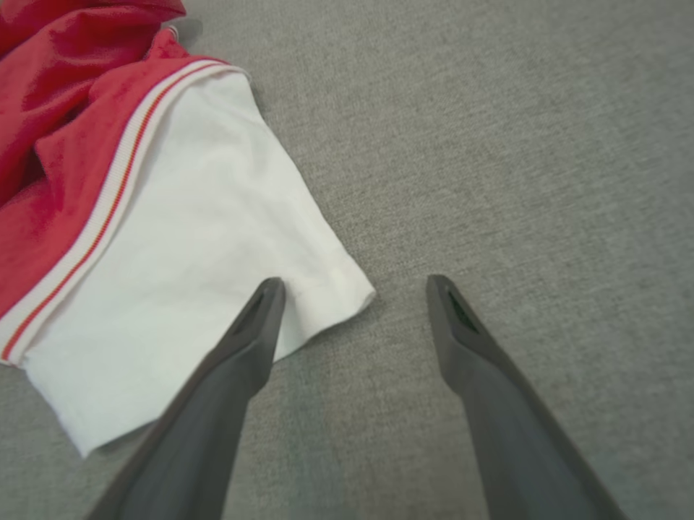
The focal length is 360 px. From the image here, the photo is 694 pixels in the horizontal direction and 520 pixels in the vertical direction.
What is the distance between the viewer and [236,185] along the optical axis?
127 millimetres

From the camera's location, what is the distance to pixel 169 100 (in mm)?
136

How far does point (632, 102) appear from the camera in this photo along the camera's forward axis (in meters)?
0.107

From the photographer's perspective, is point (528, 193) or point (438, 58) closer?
point (528, 193)

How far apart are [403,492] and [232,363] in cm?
5.6

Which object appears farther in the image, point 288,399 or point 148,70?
point 148,70

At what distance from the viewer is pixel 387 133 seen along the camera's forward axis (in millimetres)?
128

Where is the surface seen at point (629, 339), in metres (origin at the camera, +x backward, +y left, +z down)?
(-0.087, -0.070, 0.020)

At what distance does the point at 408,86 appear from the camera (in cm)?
13.4

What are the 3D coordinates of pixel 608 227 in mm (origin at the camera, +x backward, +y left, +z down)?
(-97, -72, -9)

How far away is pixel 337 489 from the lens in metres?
0.094

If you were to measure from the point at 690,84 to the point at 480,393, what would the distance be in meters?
0.118

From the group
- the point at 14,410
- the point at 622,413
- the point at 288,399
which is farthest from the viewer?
the point at 14,410

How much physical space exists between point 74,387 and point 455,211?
13.9 cm

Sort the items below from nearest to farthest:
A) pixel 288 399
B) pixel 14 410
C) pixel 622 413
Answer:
pixel 622 413 < pixel 288 399 < pixel 14 410

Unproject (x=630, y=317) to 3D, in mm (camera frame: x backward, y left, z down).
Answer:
(-89, -71, 14)

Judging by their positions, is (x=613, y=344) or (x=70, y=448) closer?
(x=613, y=344)

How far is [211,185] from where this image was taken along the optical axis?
0.130m

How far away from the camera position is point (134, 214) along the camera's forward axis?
0.138 meters

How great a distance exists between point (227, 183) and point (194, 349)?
0.059 m

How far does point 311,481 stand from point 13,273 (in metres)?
0.142

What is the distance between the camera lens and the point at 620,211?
97 millimetres

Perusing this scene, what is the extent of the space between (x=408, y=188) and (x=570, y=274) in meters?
0.053
